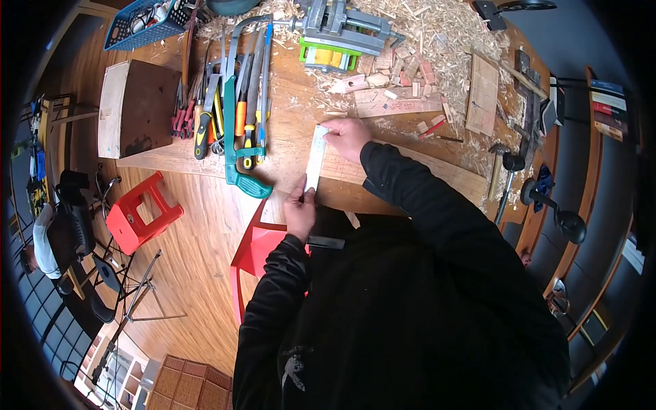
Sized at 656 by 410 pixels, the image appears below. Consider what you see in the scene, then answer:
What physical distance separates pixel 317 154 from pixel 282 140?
89mm

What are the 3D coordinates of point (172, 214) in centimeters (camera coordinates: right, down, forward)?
(-107.2, 9.2, 114.0)

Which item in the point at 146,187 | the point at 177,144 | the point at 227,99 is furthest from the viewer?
the point at 146,187

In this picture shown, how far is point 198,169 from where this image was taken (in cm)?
46.7

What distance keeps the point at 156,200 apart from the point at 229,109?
3.646 ft

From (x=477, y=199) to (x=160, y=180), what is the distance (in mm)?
1750

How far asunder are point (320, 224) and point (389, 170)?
38.4 cm

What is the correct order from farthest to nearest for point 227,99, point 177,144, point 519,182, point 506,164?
point 519,182, point 506,164, point 177,144, point 227,99

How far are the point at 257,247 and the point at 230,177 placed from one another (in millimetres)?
509

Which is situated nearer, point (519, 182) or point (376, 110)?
point (376, 110)

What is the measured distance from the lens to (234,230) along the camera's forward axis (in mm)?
1332

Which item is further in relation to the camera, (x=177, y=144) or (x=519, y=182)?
(x=519, y=182)

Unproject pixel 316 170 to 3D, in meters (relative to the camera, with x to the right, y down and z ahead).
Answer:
(-0.032, -0.071, 0.487)

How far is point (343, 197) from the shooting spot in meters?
0.530

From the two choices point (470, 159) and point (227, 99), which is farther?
point (470, 159)

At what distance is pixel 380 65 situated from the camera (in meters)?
0.400

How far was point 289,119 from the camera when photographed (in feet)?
1.481

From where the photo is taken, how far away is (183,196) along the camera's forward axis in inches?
47.57

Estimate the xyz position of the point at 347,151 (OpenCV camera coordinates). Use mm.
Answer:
(32, -94, 392)

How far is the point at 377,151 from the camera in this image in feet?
1.184

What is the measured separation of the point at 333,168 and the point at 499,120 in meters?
0.561

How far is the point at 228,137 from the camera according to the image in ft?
1.366

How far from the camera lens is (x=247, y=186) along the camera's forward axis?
0.459 m
